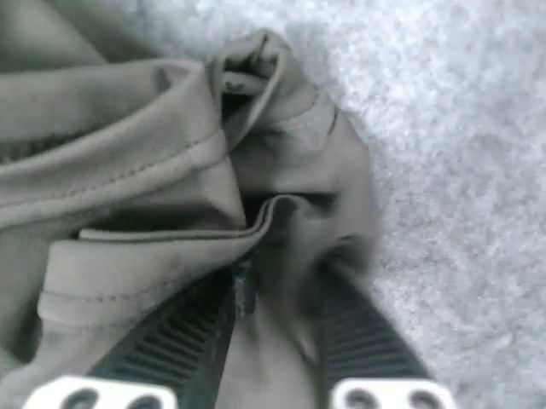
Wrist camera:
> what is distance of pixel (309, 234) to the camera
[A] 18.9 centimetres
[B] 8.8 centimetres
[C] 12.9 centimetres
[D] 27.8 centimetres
[C]
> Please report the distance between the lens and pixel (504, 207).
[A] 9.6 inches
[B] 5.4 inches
[B]
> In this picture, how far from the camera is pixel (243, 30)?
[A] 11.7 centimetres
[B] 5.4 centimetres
[A]
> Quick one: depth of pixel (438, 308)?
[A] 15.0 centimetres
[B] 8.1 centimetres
[A]
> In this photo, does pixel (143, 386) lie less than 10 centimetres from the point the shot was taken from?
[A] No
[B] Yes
[B]
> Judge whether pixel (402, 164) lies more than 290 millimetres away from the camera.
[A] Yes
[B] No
[B]
